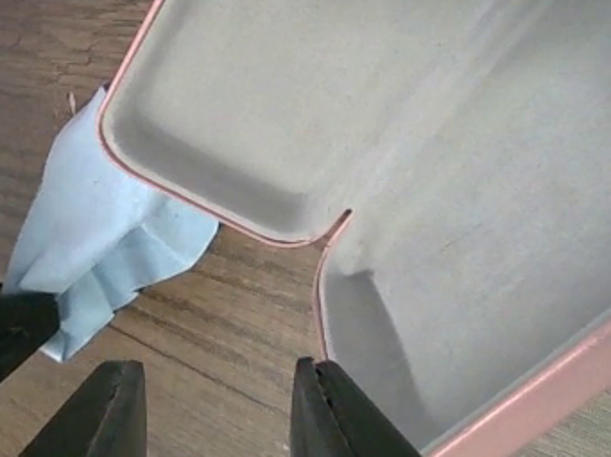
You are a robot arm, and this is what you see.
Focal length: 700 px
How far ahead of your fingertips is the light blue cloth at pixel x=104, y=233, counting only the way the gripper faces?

0.130 m.

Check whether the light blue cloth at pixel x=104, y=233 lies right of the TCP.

No.

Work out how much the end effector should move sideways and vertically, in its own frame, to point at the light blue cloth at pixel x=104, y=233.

Left 0.038 m, then down 0.055 m.

